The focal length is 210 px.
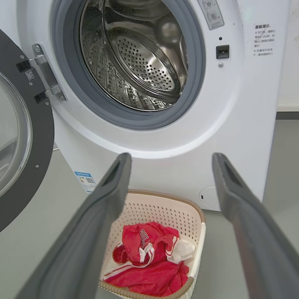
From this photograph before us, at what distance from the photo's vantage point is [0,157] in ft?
1.575

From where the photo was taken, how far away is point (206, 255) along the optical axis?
0.552 meters

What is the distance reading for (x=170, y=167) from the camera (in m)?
0.555

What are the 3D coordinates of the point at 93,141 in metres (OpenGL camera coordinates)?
(-0.158, 0.023, -0.599)

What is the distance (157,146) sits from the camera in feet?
1.786

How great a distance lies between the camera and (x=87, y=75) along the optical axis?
54.8 cm

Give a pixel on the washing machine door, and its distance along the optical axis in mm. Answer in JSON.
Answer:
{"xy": [43, 124], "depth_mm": 523}

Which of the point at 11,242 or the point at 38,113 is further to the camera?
the point at 11,242

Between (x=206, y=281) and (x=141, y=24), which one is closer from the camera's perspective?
(x=206, y=281)

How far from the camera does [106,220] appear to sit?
0.261 feet

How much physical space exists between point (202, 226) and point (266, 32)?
1.274ft

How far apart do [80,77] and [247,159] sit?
449mm

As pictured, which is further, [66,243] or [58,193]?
[58,193]

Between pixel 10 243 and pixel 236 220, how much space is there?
2.979 ft

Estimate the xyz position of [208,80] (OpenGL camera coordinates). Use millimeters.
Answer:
(115, 135, -391)

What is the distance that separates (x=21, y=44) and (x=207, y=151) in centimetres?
49.2

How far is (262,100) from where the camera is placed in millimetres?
357

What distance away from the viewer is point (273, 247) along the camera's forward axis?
0.205 ft
